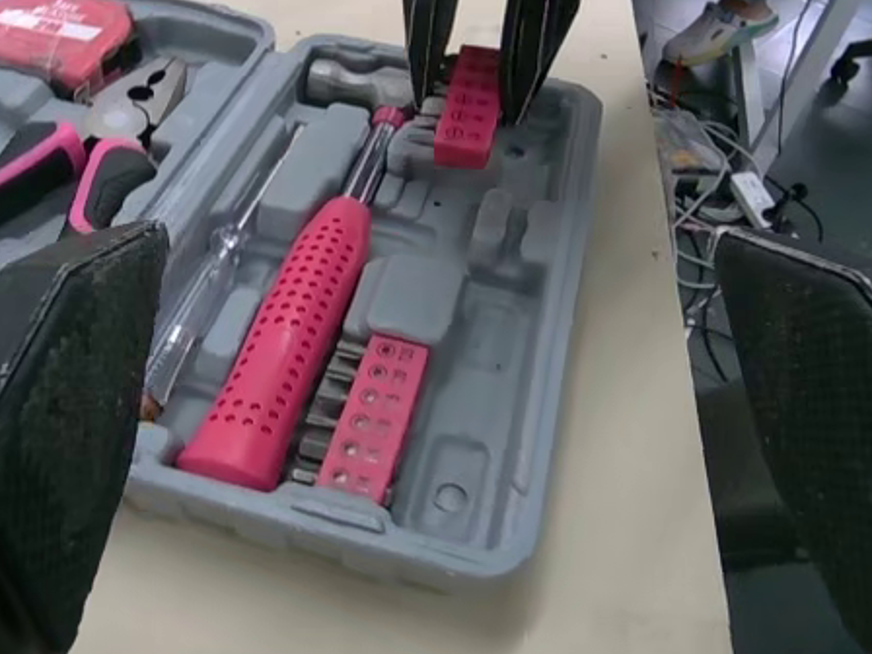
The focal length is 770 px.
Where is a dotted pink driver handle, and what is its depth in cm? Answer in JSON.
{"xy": [240, 440], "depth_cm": 17.3}
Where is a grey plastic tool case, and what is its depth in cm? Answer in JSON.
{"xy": [477, 250], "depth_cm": 23.3}
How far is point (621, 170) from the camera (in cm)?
28.9
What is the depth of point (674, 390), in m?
0.217
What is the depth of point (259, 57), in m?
0.297
